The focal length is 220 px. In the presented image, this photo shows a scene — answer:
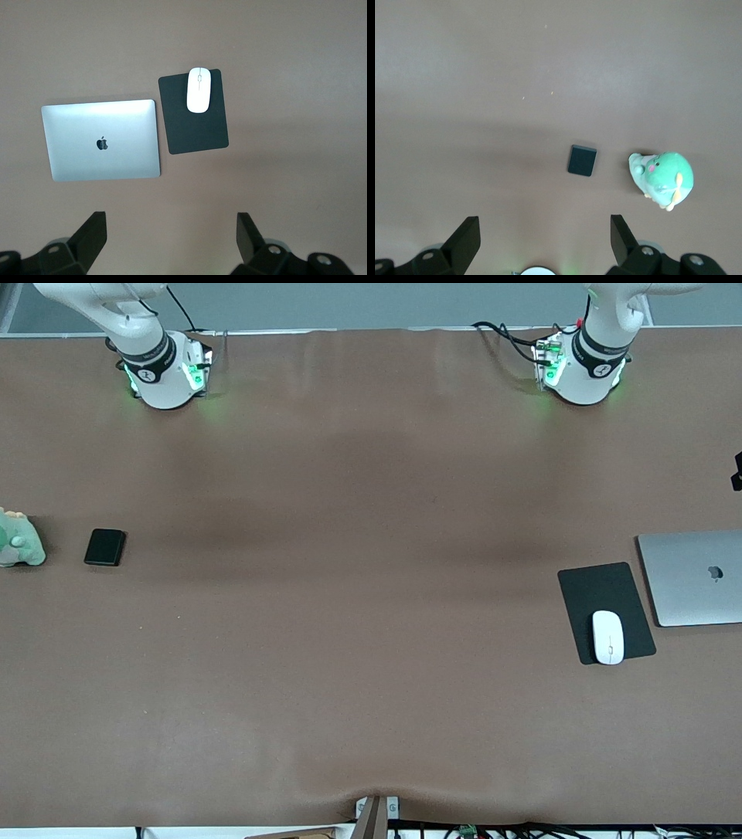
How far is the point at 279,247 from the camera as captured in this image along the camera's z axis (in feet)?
0.345

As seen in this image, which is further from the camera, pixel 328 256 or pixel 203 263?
pixel 203 263

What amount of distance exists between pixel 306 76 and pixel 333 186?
31.9 centimetres

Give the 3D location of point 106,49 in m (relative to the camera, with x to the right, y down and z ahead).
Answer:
(-0.203, -0.233, 0.569)

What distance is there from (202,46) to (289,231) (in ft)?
1.901

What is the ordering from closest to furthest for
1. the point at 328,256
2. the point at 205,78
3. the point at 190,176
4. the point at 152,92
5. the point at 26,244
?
the point at 328,256 < the point at 205,78 < the point at 152,92 < the point at 190,176 < the point at 26,244

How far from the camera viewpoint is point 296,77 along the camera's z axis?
1.889 ft

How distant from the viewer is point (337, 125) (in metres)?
0.596

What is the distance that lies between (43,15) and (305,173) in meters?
0.810

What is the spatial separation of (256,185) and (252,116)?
0.195 m

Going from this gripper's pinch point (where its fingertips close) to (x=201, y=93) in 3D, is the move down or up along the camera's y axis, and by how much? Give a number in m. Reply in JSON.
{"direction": "up", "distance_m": 0.179}

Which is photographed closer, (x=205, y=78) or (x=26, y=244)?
(x=205, y=78)

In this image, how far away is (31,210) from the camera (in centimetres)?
64.7

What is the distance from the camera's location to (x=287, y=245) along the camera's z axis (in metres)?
0.656

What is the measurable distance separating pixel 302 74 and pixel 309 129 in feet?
0.484

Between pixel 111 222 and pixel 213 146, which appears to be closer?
pixel 213 146

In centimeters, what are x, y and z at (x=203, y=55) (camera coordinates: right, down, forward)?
(4.8, -21.6, 57.0)

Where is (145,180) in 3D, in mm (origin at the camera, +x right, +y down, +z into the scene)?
(-111, 115, 627)

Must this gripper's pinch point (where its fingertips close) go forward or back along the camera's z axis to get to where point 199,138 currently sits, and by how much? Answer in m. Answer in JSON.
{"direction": "forward", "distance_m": 0.440}

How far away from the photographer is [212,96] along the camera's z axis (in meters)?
0.585

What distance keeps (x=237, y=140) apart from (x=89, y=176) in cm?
42.1

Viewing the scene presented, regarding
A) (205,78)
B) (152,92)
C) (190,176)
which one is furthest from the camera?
(190,176)

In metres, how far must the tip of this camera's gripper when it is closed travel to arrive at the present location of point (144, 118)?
0.451

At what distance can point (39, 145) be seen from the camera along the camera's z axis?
2.011 feet

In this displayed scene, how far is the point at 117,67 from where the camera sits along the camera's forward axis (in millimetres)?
576

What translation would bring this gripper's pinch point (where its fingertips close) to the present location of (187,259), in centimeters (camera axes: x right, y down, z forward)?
(1.8, 29.9, 50.4)

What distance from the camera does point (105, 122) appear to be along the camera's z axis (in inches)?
23.32
